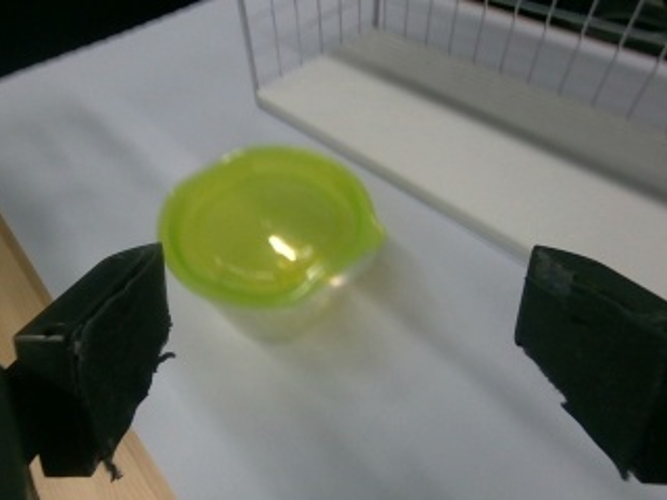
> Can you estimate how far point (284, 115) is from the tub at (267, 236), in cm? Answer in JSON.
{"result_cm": 17.3}
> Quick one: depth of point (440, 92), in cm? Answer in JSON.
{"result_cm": 37.0}
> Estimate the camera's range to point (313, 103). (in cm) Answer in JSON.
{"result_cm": 36.8}
